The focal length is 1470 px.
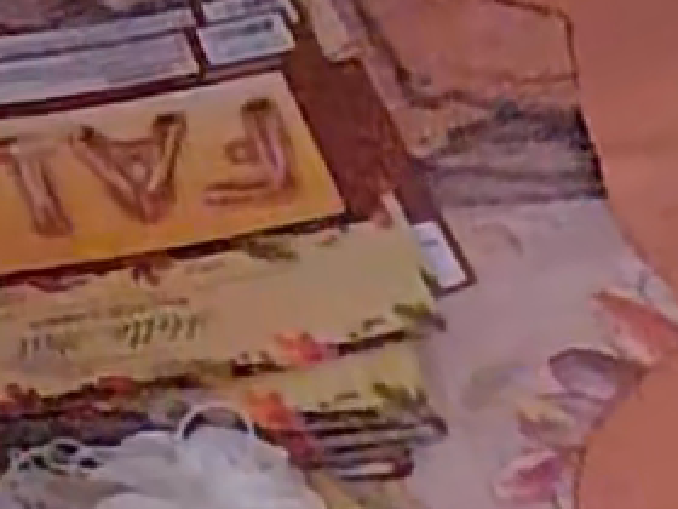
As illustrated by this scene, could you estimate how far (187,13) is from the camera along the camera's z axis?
0.54 metres

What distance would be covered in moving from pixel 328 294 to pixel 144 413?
0.240 feet

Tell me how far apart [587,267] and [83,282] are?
177 millimetres

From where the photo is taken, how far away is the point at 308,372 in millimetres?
444

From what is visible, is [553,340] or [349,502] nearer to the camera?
[349,502]

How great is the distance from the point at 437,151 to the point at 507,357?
90mm

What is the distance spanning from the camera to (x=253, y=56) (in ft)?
1.77

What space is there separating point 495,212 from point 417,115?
0.04m

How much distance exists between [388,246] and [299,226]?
30 mm

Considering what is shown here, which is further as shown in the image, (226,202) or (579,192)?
(579,192)

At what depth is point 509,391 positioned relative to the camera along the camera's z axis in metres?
0.49

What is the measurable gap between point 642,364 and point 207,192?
15.4cm

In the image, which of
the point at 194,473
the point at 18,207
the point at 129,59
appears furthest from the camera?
the point at 129,59

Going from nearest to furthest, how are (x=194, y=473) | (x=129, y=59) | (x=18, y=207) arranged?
(x=194, y=473) < (x=18, y=207) < (x=129, y=59)

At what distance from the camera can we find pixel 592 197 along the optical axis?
1.787 ft

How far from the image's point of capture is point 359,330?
45.8 centimetres

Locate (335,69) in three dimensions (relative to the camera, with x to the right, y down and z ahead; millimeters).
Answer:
(-2, -65, 530)

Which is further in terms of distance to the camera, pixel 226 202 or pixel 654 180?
pixel 654 180

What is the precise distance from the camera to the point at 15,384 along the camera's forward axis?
0.43 metres

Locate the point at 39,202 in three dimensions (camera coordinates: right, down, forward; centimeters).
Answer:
(-9.7, -1.7, 47.4)

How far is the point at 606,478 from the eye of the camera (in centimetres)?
46.9

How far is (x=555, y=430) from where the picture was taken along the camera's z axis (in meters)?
0.48

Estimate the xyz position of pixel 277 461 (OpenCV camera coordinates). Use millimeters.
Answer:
(-18, 60, 424)
